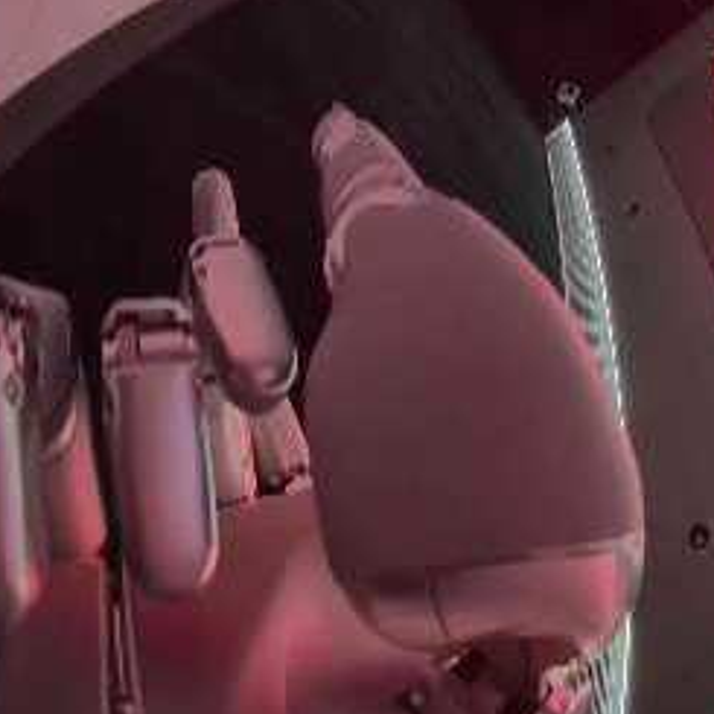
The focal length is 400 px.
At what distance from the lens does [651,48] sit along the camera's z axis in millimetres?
1775

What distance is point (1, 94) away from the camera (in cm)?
13.6

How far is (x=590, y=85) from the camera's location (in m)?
2.016

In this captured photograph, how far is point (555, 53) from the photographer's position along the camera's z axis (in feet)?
6.407
